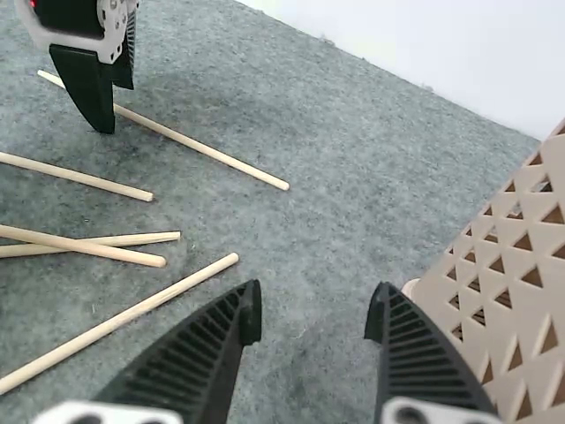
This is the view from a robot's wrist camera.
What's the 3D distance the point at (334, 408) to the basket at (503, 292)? 8.5 centimeters
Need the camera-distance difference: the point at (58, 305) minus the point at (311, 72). -12.9 centimeters
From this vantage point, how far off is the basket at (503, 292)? 14.0 centimeters
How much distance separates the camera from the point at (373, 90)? 31.2 centimeters
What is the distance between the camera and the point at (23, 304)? 17.8 centimeters
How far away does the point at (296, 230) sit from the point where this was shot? 22.1 centimeters
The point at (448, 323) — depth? 16.6 centimeters
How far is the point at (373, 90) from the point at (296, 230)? 15.2 centimeters
